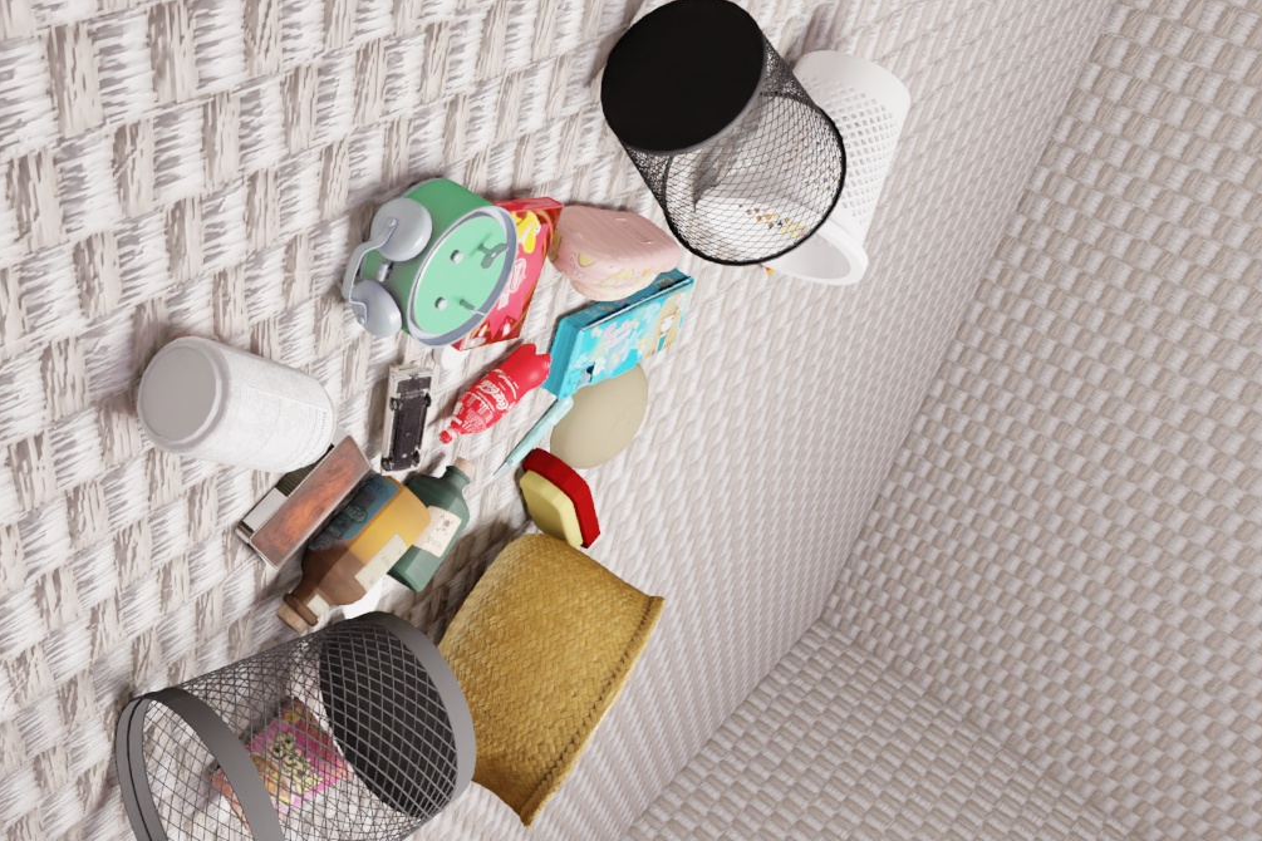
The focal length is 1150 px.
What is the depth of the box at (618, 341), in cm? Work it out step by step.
Edge pixels: (548, 349), (694, 283)
Actual size: about 17.6 cm
Apparent size = sqrt((694 - 548)^2 + (349 - 283)^2) = 160 px
Distance = focal length * actual size / apparent size = 1150 * 17.6 / 160 = 126.5 cm
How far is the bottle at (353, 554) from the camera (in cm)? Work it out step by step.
Edge pixels: (409, 489), (288, 625)
Actual size: about 16.3 cm
Apparent size = sqrt((409 - 288)^2 + (625 - 489)^2) = 182 px
Distance = focal length * actual size / apparent size = 1150 * 16.3 / 182 = 103.0 cm
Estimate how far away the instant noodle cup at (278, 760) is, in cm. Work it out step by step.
Edge pixels: (228, 804), (327, 734)
Actual size: about 11.9 cm
Apparent size = sqrt((327 - 228)^2 + (804 - 734)^2) = 121 px
Distance = focal length * actual size / apparent size = 1150 * 11.9 / 121 = 113.1 cm
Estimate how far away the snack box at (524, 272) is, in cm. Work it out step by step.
Edge pixels: (530, 198), (487, 345)
Actual size: about 13.3 cm
Apparent size = sqrt((530 - 487)^2 + (345 - 198)^2) = 153 px
Distance = focal length * actual size / apparent size = 1150 * 13.3 / 153 = 100.0 cm
